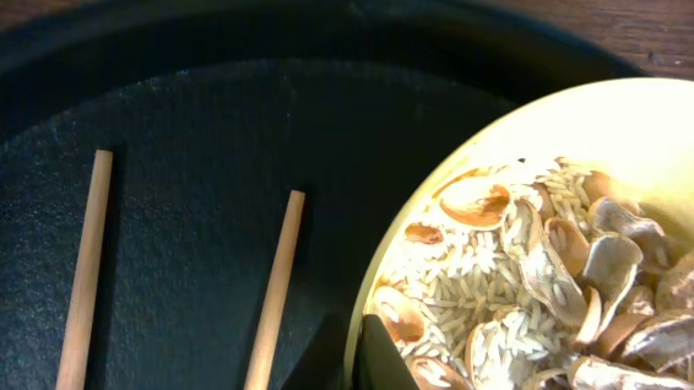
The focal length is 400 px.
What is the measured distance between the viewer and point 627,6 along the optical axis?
0.404ft

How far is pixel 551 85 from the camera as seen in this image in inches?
4.36

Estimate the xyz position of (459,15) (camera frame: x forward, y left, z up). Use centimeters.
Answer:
(10.3, -2.9, 4.7)

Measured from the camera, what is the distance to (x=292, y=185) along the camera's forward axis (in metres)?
0.121

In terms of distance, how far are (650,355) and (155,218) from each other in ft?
0.475

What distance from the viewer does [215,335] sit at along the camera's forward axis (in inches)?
4.89

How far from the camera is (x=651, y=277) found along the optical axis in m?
0.114

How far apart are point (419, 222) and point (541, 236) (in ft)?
0.113

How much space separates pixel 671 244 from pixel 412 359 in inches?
3.25

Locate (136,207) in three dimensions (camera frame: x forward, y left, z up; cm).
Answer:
(12.1, 6.4, -0.4)

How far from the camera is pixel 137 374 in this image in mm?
125

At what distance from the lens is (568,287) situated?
0.110 meters

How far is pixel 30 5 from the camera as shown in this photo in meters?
0.120

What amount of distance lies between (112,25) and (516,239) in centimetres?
12.4

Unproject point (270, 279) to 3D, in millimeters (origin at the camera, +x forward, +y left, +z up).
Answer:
(122, 23, -26)

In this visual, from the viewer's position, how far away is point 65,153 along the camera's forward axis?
0.392 feet

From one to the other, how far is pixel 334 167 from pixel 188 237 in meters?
0.049

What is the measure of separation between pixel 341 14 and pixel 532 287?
92mm
